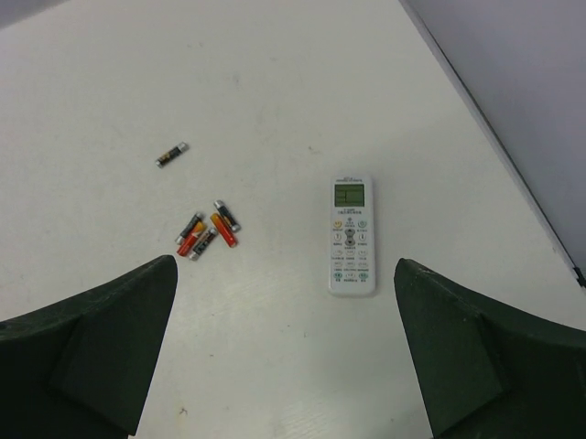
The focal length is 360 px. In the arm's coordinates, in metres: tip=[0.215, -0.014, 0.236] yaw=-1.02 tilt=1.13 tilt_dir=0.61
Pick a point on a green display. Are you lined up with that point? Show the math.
Green display: pixel (349, 195)
Going straight down, the gripper lands at: (318, 294)
Gap right in the picture ≈ 0.036 m
Gap up in the picture ≈ 0.104 m
Picture right, in the arm's axes = (cos(yaw), sin(yaw)) = (cos(-1.02), sin(-1.02)) = (0.523, -0.852)
Picture up, in the arm's axes = (-sin(yaw), cos(yaw)) = (0.852, 0.523)
Move = gap right * picture right + gap up * picture up = 0.036 * (0.523, -0.852) + 0.104 * (0.852, 0.523) = (0.107, 0.024) m
Target = tip + move = (0.215, -0.014) + (0.107, 0.024) = (0.322, 0.010) m
Length of the move = sqrt(0.107^2 + 0.024^2) = 0.110 m
Lined up (within 0.02 m)? 0.110 >= 0.02, so no
